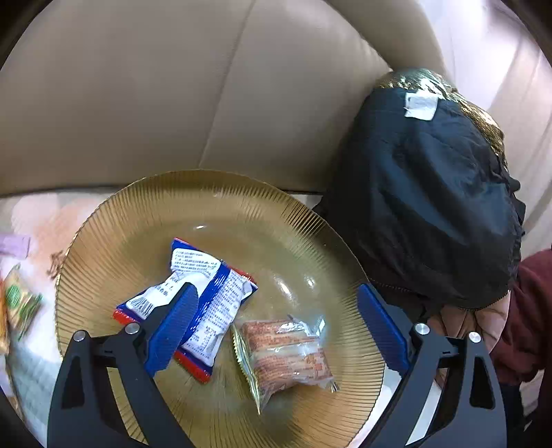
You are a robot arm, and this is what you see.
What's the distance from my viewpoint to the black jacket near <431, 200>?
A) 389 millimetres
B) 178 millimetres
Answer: B) 178 millimetres
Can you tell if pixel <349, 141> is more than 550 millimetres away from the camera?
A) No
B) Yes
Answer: A) No
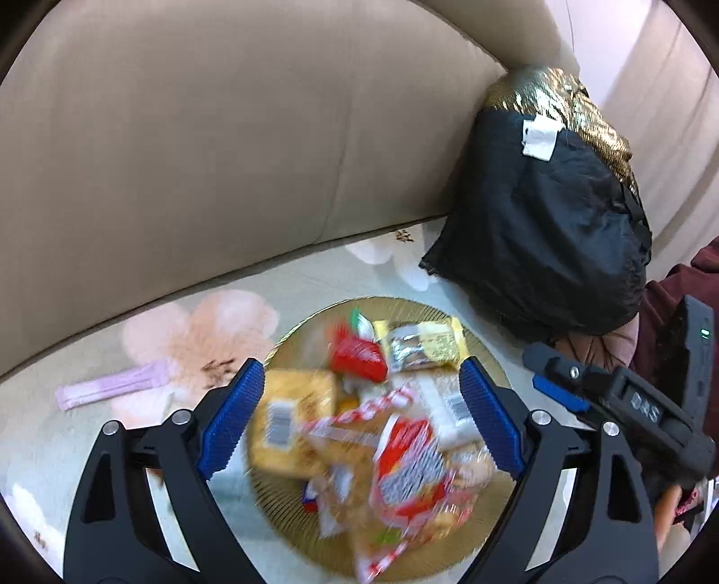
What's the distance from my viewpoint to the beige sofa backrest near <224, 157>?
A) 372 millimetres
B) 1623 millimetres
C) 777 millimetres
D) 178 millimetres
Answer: D) 178 millimetres
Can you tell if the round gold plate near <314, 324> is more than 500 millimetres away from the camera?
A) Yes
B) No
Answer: B) No
